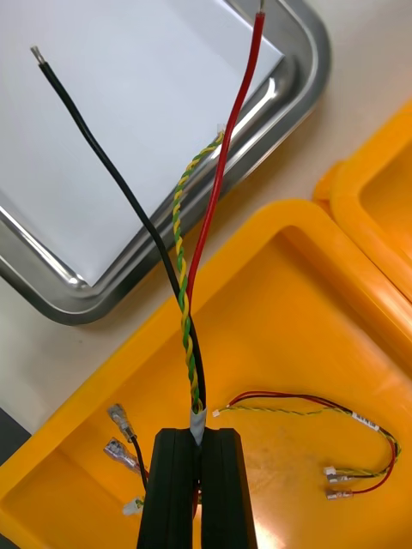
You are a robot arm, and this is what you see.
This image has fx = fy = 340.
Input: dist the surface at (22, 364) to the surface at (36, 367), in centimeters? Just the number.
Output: 1.2
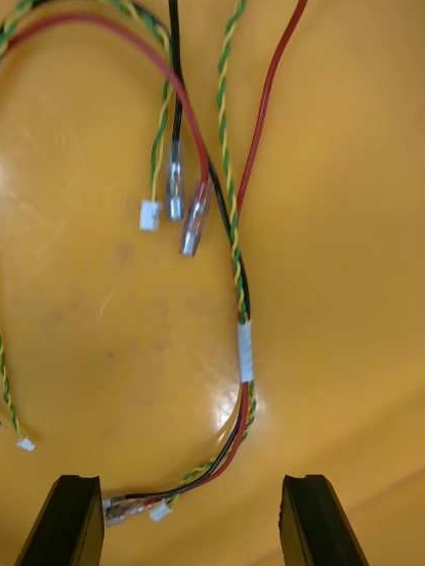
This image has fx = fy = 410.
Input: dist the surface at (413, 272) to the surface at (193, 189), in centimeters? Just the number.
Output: 7.8
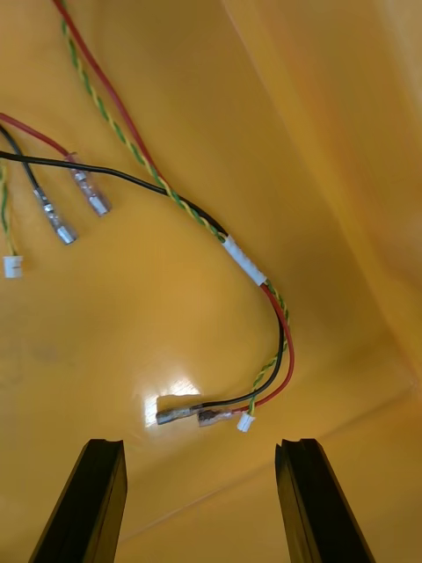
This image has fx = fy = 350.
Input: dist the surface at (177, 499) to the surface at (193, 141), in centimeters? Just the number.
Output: 19.0
